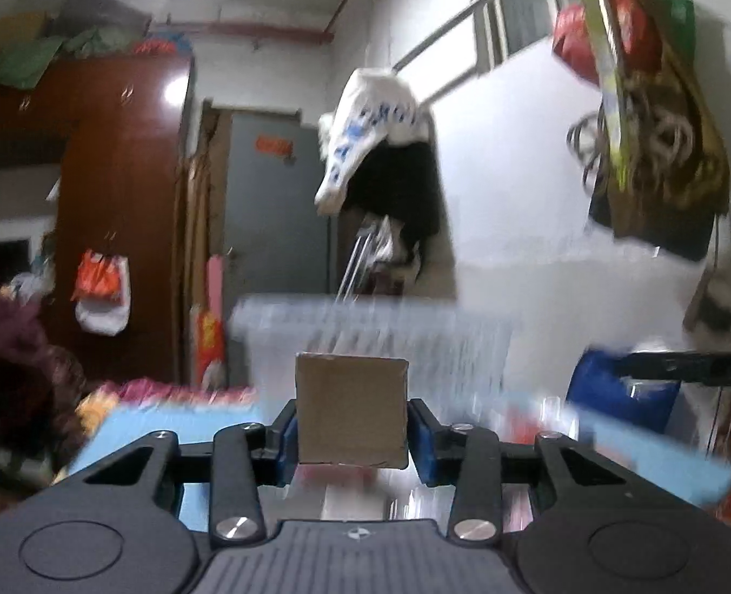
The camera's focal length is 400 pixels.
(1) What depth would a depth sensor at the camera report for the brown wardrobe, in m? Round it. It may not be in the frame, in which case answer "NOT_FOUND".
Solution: 2.0 m
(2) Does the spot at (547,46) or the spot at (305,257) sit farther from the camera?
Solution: the spot at (305,257)
